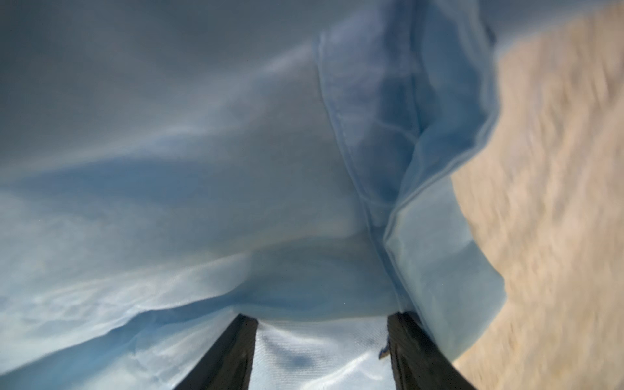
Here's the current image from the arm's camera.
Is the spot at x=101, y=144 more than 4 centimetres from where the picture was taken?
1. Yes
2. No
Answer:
1.
